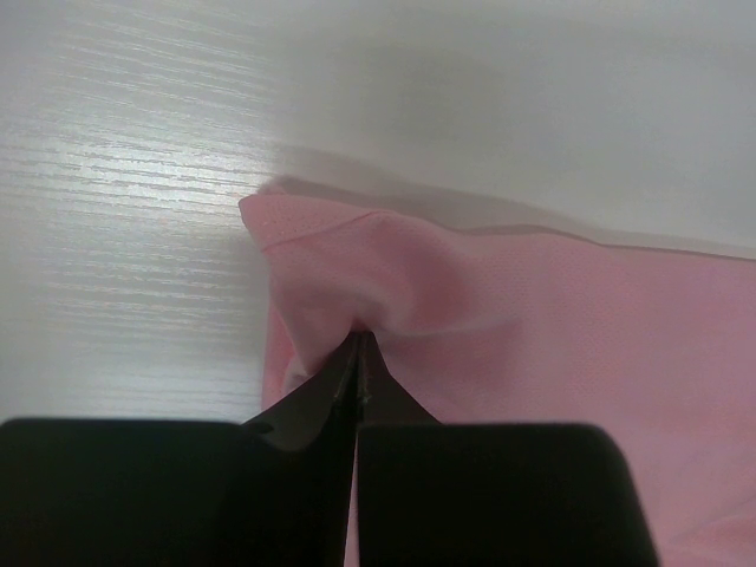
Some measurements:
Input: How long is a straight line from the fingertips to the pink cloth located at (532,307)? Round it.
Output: 0.06 m
